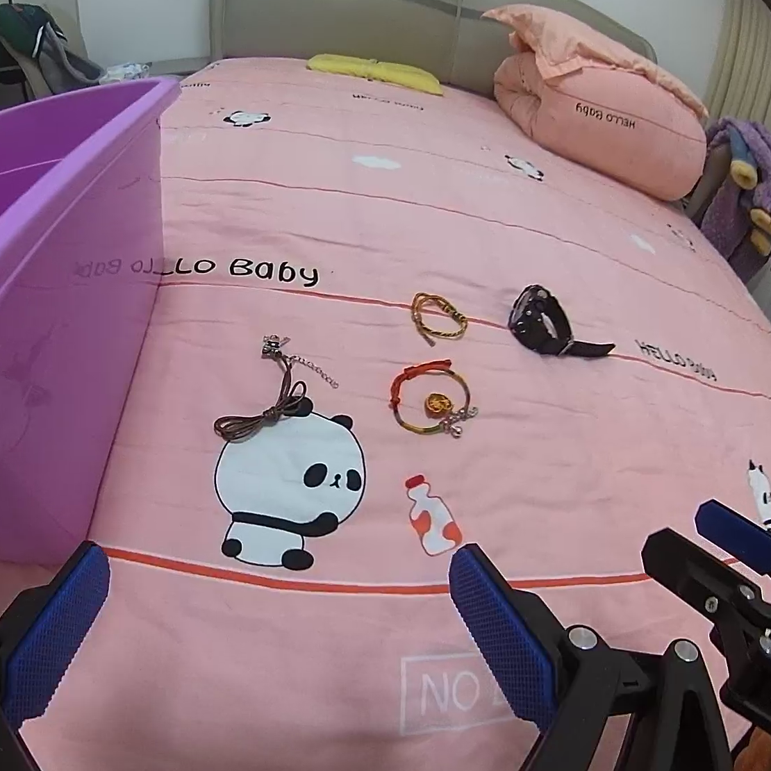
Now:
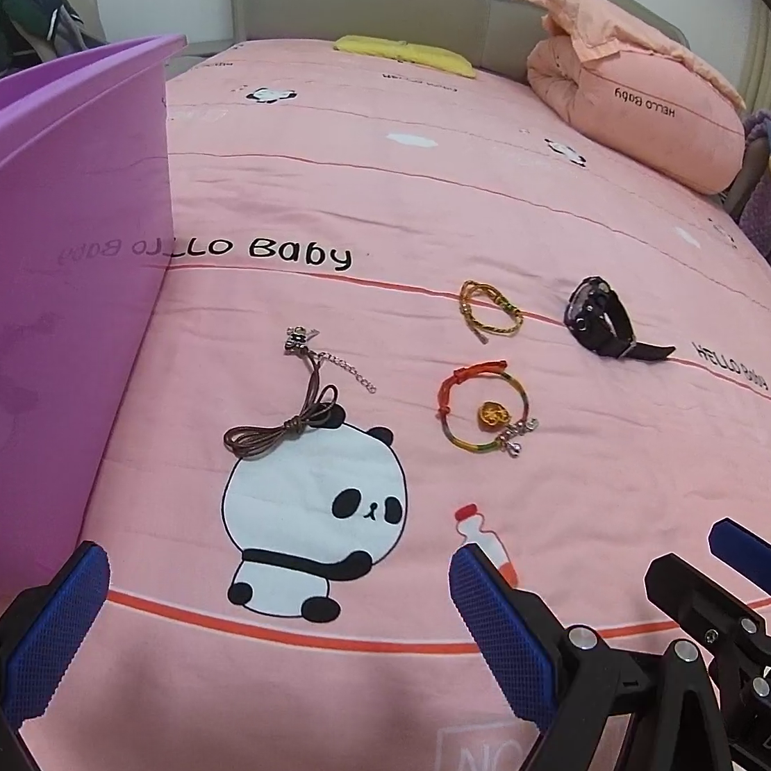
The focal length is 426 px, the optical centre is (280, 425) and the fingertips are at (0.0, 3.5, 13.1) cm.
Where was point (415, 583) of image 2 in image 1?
[374, 537]
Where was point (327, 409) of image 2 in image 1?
[298, 401]
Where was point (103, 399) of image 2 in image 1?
[112, 395]
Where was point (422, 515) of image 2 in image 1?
[378, 483]
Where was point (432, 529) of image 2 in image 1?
[386, 494]
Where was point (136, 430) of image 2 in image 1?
[140, 421]
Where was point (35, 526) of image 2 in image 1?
[55, 498]
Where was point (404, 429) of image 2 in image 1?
[362, 416]
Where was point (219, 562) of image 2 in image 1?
[214, 523]
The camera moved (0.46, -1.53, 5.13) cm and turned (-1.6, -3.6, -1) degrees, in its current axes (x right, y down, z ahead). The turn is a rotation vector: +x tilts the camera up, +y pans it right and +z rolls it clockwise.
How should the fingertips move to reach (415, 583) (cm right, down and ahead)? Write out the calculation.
Match in image 1: (374, 537)
Lens distortion: too large to triangulate
Estimated depth ≈ 18.6 cm
Right of the camera ≈ 6.4 cm
Down from the camera ≈ 7.5 cm
From the fingertips = (right, down, depth) − fingertips = (6.4, 7.5, 18.6) − (0.0, 3.5, 13.1) = (6.4, 4.0, 5.5) cm
Would closing now pinch that exact spot? no
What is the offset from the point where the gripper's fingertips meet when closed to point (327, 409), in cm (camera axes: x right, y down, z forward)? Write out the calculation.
Match in image 1: (298, 401)
Lens distortion: small
Without the rotation = (298, 401) rotated by (1.6, 3.6, 1) degrees = (326, 389)
Disparity in y = 389 − 409 = -20 px
Pixels from centre = 389 − 425 = -36 px
Depth = (focal length × move down − pixels from centre × move ahead) ÷ disparity = (426 × (-1.53) − (-36) × 5.13) ÷ (-20) = (-651.78 − (-184.68)) ÷ (-20) = -467.1 ÷ (-20) = 23.4 cm
Right of the camera = (x − centre x) × depth ÷ focal length = (327 − 280) × 23.4 ÷ 426 = 2.6 cm
Down from the camera = (y − centre y) × depth ÷ focal length = (409 − 425) × 23.4 ÷ 426 = -0.9 cm
From the fingertips = (right, down, depth) − fingertips = (2.6, -0.9, 23.4) − (0.0, 3.5, 13.1) = (2.6, -4.4, 10.3) cm
Would closing now pinch that exact spot? no
